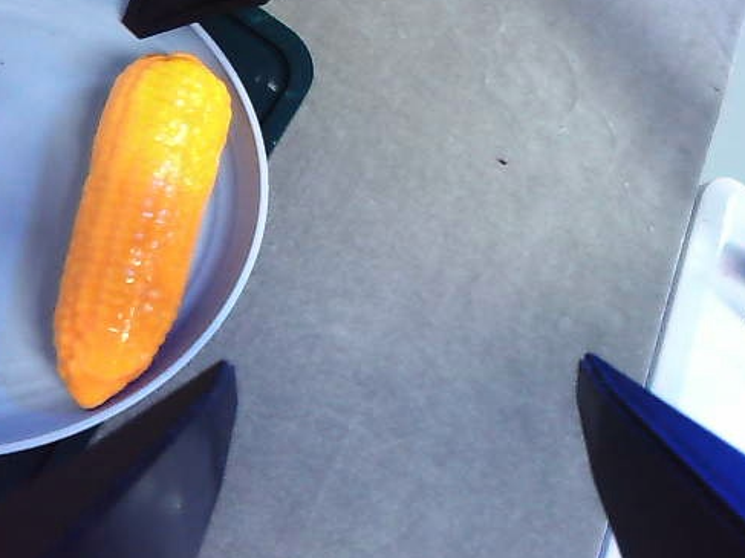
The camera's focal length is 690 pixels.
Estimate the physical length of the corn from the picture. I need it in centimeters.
Approximately 13.7 cm
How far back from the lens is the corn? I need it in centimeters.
Approximately 25.9 cm
